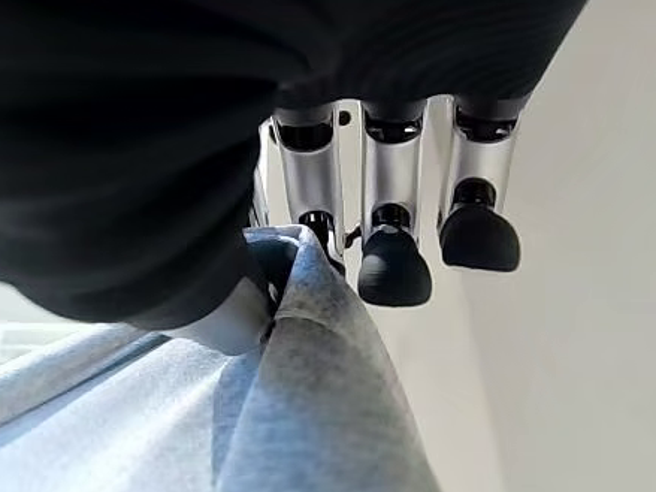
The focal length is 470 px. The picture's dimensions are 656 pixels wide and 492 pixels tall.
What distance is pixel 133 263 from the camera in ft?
0.23

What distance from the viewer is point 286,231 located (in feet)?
0.44

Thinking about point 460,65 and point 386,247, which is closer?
point 460,65

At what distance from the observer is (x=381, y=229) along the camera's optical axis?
15.3cm

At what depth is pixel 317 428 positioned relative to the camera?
0.292 feet

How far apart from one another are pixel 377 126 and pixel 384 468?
8.5 cm

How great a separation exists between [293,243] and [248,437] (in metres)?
0.05

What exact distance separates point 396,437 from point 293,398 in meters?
0.02

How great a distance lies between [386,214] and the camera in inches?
6.20

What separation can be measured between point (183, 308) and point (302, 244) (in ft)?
0.15

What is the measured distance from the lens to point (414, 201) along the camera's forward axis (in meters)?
0.16

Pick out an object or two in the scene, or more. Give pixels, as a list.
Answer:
- garment (305, 453)

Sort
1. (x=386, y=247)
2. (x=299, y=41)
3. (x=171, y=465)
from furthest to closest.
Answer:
(x=386, y=247), (x=171, y=465), (x=299, y=41)

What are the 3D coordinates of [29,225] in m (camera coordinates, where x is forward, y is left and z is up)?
(0.063, 0.038, 0.003)

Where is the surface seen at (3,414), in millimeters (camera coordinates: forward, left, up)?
(143, 93, -48)

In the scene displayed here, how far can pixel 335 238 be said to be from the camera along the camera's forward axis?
0.531 feet

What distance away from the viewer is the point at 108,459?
11.4 cm

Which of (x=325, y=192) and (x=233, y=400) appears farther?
(x=325, y=192)
